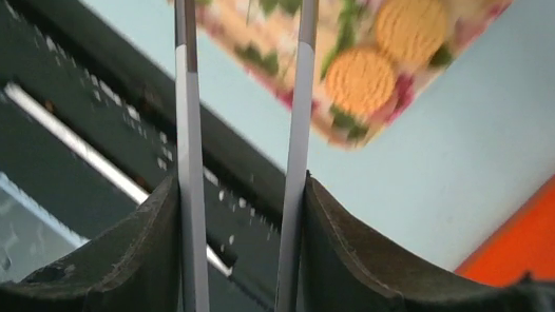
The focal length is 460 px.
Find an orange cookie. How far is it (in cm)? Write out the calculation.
Location: (360, 79)
Edge pixels: (336, 104), (383, 57)
Apparent size = √((383 − 336)² + (104 − 57)²) = 66 px
Physical size ≈ 4.5 cm
Depth = focal length × physical size ÷ apparent size = 460 × 4.5 ÷ 66 = 31.4 cm
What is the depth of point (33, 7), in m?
0.357
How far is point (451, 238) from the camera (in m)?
0.351
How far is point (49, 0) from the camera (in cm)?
35.3
